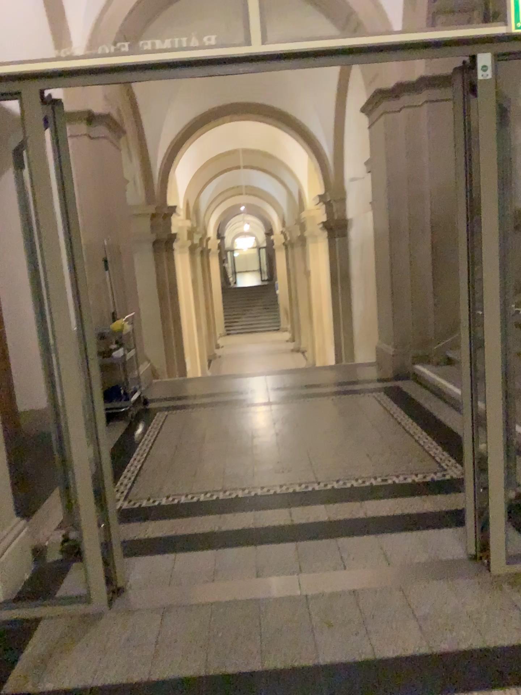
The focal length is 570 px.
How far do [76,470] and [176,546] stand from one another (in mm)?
841

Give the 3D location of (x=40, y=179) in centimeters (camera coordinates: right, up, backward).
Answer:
(-84, 63, -218)

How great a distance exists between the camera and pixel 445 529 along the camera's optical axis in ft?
9.48

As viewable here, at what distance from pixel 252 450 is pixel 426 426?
1396mm

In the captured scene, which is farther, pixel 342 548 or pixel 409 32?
pixel 342 548

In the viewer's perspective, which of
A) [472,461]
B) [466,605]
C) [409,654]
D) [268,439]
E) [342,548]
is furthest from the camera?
[268,439]

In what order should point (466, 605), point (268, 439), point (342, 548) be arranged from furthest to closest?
1. point (268, 439)
2. point (342, 548)
3. point (466, 605)

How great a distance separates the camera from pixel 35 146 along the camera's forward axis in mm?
2164

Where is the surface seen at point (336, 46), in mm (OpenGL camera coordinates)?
(279, 1112, -2131)

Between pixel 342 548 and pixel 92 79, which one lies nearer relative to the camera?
pixel 92 79

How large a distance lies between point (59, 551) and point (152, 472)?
3.55 feet

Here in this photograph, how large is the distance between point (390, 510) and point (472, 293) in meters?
1.35

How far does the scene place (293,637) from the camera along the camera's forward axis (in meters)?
2.17

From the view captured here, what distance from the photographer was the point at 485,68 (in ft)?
7.15

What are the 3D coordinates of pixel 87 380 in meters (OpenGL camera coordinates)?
(-0.74, -0.15, -2.42)

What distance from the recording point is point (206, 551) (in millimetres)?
2869

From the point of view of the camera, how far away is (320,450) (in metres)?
4.19

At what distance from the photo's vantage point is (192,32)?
2.21 m

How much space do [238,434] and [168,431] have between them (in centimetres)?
65

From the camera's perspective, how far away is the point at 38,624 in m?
2.36

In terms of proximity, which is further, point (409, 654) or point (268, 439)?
point (268, 439)

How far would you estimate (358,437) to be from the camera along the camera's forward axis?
4414mm

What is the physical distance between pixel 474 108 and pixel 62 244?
5.53ft
